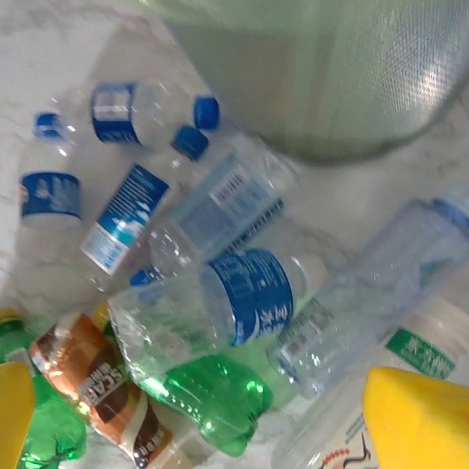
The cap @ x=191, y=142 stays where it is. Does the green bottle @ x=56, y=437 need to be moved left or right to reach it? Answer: right
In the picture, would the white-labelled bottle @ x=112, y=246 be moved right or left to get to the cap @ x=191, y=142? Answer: right
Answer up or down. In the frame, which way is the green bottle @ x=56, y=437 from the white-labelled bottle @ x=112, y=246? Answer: down
